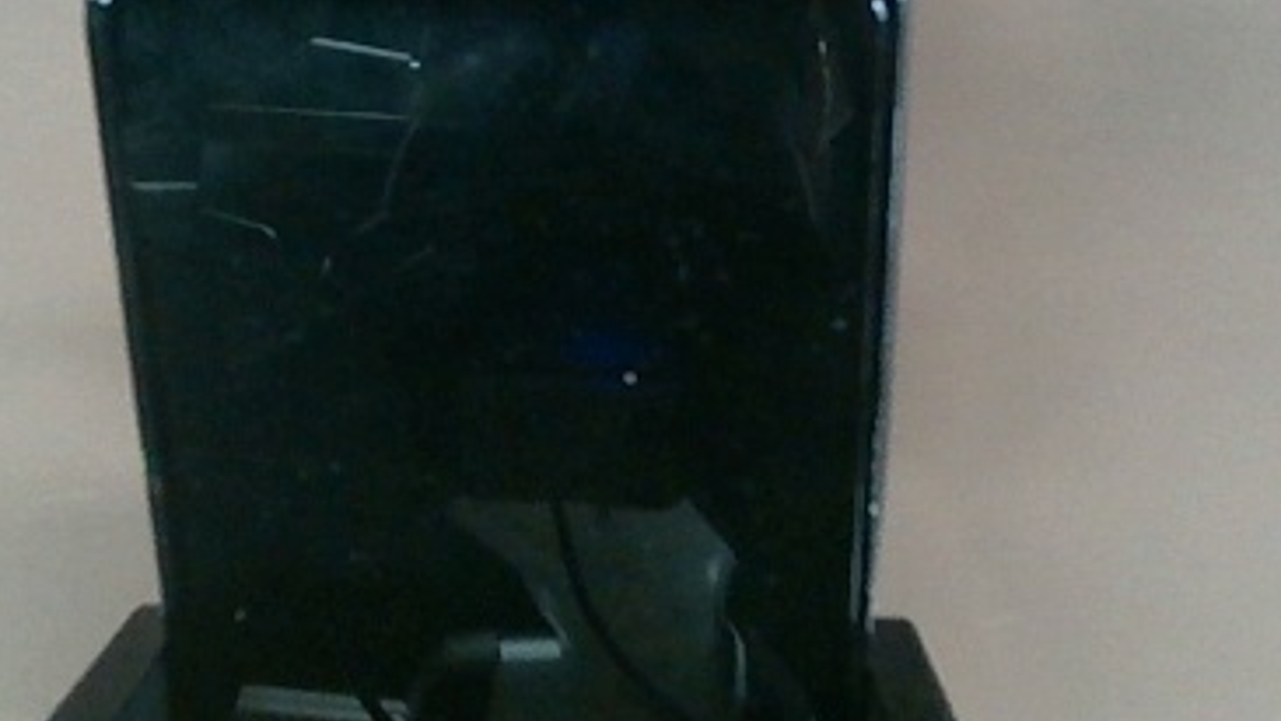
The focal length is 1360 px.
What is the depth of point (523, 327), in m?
0.122
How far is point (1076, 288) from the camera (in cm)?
22.2
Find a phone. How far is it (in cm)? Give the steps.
Pixel: (502, 222)
Edges: (148, 471), (876, 466)
Size in pixels = √((876 − 148)² + (471 − 466)²) = 728 px
True size ≈ 6.9 cm
Depth = focal length × true size ÷ size in pixels = 1360 × 6.9 ÷ 728 = 12.9 cm
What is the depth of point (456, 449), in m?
0.125
